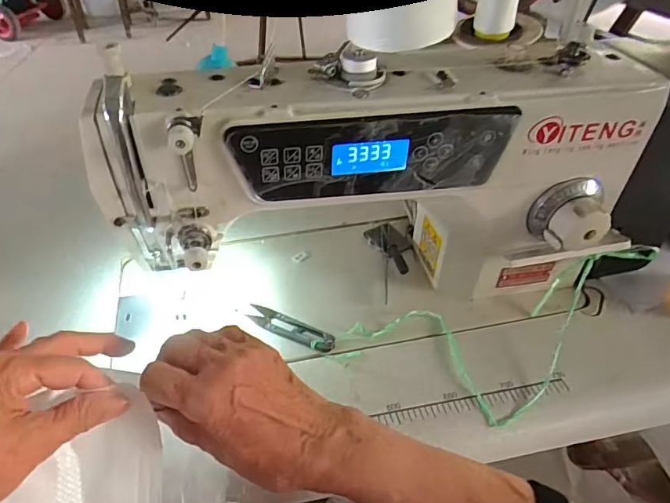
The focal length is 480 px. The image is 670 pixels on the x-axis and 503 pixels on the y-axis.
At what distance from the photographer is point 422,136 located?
0.347 m

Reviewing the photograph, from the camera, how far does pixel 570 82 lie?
1.186ft

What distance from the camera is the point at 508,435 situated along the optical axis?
1.261ft

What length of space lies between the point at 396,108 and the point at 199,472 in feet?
0.923

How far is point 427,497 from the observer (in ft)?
0.886

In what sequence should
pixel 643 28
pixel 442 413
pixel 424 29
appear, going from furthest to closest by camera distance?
pixel 643 28, pixel 424 29, pixel 442 413

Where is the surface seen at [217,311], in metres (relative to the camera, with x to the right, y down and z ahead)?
(-0.116, 0.060, 0.463)

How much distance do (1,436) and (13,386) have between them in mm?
25

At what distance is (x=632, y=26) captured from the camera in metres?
2.179

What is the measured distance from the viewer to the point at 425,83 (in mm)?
348

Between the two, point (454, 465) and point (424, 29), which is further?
point (424, 29)

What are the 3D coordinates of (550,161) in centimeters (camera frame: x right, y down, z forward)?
(16.7, -7.0, 38.4)

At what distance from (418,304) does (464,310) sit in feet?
0.141

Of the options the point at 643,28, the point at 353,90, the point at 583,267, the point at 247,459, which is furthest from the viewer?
the point at 643,28

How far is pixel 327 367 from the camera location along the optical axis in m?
0.416

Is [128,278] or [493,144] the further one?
[128,278]

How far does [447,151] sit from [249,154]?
14.5 centimetres

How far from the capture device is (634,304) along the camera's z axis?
0.465 metres

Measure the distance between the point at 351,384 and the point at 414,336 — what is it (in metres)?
0.077

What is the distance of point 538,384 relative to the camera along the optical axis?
1.332ft

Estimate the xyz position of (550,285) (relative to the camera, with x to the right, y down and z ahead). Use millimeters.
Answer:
(205, 33, 468)

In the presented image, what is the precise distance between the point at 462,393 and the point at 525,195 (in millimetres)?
171

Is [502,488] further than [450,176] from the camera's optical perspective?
No
